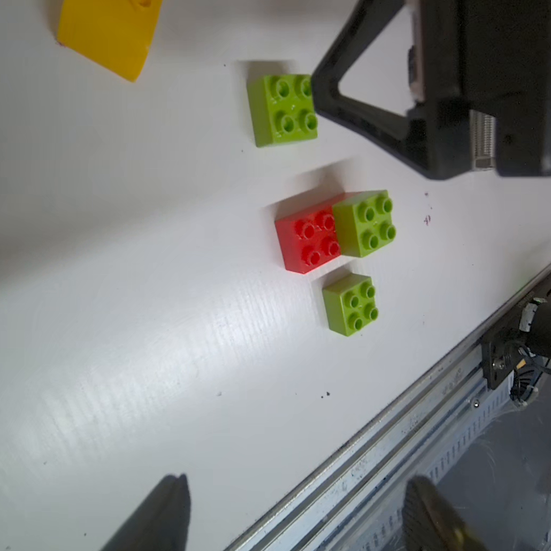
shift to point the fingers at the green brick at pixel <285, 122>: 6 millimetres to the left, then 77 millimetres up
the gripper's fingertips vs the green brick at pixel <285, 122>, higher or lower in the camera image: lower
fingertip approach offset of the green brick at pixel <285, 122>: 152 millimetres
